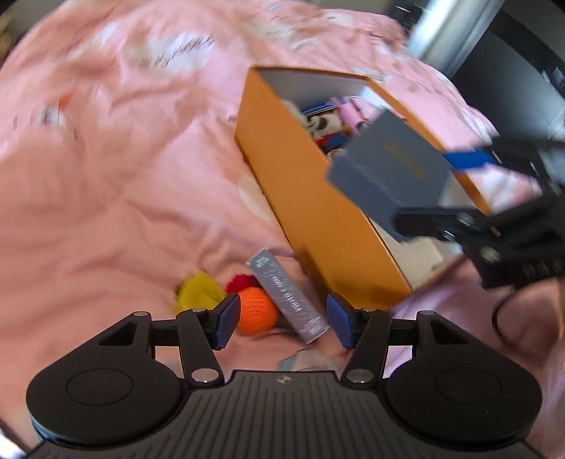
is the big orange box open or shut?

It's open, with some items visible inside.

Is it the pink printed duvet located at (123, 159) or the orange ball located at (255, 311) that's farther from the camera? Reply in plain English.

My answer is the pink printed duvet.

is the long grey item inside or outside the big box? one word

Outside

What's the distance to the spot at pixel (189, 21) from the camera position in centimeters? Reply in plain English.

I'd say 37.5 cm.

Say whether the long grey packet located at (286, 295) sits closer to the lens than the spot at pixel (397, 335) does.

no

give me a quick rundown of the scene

An open orange box with a few items in it sits on pink bedding. A black gripper coming in from the right holds a dark grey square box over it. A long grey item, an orange round item and a yellow item lie on the bedding in front of the black fingers at the bottom.

